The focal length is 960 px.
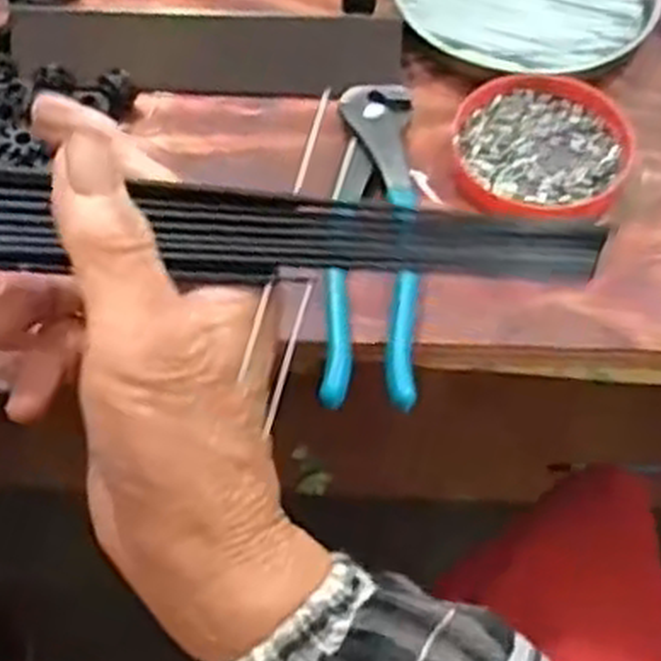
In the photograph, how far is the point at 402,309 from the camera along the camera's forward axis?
39.4 cm

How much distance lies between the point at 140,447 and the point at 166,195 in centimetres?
7.3

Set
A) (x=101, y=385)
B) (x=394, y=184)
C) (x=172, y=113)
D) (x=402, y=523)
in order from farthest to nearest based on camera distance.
(x=402, y=523) > (x=172, y=113) > (x=394, y=184) > (x=101, y=385)

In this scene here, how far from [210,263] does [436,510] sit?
2.975 ft

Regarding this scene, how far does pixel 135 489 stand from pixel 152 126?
0.854 feet

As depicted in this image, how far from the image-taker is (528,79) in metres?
0.46

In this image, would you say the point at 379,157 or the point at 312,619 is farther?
the point at 379,157

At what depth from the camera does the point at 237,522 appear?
0.853 ft

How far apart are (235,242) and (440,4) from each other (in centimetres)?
28.8

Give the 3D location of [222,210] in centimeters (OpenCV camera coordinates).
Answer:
(-3.2, -3.5, 28.0)

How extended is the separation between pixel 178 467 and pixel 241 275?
6.1 cm

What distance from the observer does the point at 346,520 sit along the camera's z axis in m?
1.17

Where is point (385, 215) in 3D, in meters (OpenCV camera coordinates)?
(0.017, -0.035, 0.291)

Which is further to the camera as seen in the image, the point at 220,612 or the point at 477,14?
the point at 477,14

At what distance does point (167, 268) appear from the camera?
26.8cm

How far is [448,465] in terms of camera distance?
4.036ft

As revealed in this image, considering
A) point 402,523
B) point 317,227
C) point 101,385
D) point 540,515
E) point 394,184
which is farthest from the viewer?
point 402,523

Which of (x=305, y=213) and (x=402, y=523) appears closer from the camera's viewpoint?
(x=305, y=213)

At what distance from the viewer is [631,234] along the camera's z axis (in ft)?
1.41

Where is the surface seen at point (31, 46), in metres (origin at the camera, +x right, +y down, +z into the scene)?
(-0.147, -0.139, 0.468)

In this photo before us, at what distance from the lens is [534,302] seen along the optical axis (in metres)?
0.41

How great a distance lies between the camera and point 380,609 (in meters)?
0.26

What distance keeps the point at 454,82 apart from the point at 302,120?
0.08 m
